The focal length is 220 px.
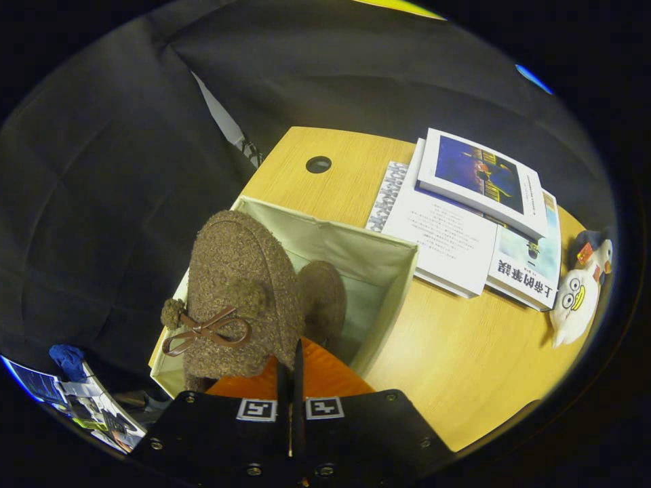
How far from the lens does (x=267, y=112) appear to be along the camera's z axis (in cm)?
56.2

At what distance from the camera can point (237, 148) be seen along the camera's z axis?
0.78 meters

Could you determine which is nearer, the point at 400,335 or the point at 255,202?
the point at 255,202

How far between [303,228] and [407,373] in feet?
0.92

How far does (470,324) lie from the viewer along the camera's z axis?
10.82 inches

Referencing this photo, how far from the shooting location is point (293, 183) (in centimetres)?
45.2

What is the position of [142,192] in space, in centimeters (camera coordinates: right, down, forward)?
(-56.4, -20.0, 50.9)

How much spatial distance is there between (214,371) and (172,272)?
0.83 m

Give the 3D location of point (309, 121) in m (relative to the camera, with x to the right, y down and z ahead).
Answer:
(-0.031, -0.403, 0.548)

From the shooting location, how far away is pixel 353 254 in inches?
9.83

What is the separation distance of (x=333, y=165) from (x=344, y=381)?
456 millimetres

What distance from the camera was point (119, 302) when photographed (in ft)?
1.68

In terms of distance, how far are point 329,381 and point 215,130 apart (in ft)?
2.89

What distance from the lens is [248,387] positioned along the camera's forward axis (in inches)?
2.94

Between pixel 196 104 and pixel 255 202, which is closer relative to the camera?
pixel 255 202

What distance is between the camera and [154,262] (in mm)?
633

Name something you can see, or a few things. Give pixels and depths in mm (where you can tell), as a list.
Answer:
- brown shoe [237, 291]: 109 mm
- open box [387, 285]

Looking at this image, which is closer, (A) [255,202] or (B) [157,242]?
(A) [255,202]
